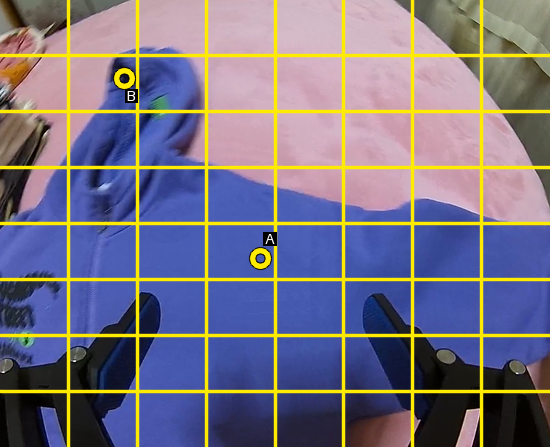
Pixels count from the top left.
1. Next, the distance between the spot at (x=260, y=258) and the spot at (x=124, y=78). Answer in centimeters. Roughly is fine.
~34 cm
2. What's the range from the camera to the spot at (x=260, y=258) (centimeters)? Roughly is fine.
~24 cm
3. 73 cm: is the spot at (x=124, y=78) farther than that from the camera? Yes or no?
No
